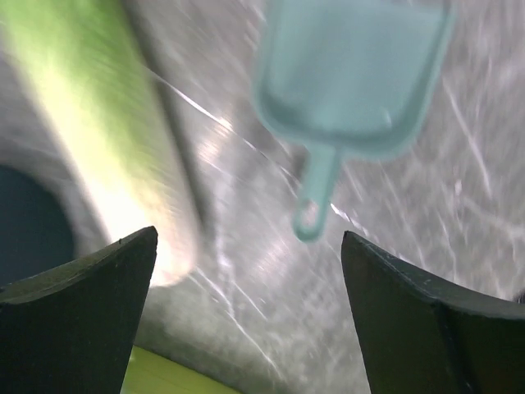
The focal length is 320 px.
Centring the dustpan horizontally in the photo means moving it to the left.
Along the image's vertical axis, the handle is displaced from the dustpan in this direction: down.
